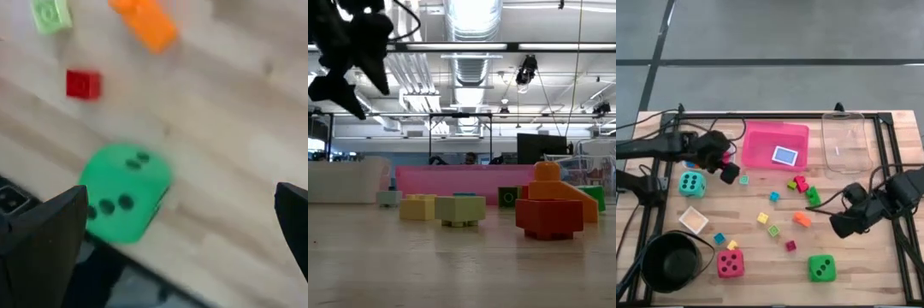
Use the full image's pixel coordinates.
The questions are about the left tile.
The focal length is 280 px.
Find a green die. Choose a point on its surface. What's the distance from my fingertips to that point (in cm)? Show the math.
Where the fingertips would meet: pixel (188, 199), depth ≈ 10.9 cm
Green die: pixel (124, 192), depth ≈ 26.0 cm
Forward = object depth − fingertip depth = 26.0 − 10.9 = 15.1 cm
Right of the fingertips ≈ -4.5 cm
Down from the fingertips ≈ 1.9 cm
Total distance = √(forward² + right² + down²) = √(15.1² + (-4.5)² + 1.9²) = 15.9 cm
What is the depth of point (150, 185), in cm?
26.7
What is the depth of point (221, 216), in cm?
32.4
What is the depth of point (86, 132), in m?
0.34
